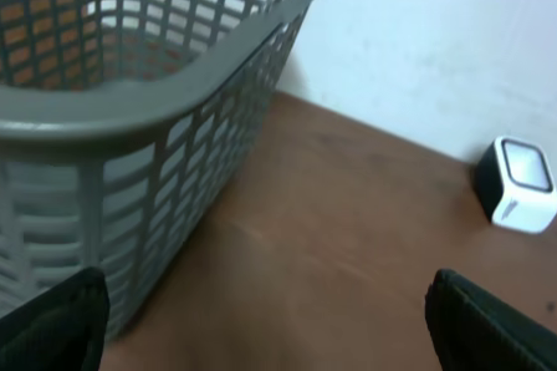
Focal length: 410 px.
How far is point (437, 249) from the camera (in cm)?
52.2
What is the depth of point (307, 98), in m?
0.749
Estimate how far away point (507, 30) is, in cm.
59.2
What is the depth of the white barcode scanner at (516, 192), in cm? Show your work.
Real size ≈ 14.3 cm
Endpoints: (498, 139), (530, 232)
Size in the image = √((530 − 498)² + (232 − 139)²) = 98 px
Depth = focal length × real size ÷ size in the image = 410 × 14.3 ÷ 98 = 59.8 cm
